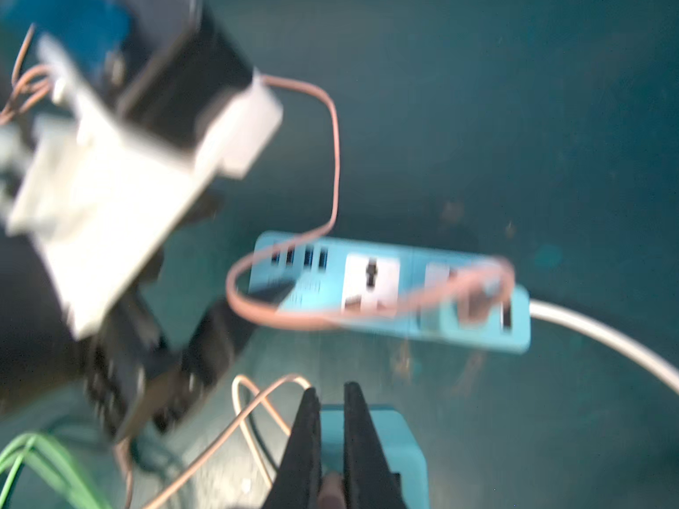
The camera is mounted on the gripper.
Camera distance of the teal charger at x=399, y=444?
3.0in

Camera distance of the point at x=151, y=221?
3.7in

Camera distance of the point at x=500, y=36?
9.4in

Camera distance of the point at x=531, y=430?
8.3in

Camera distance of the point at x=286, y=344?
8.7in

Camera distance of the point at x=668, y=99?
9.1in

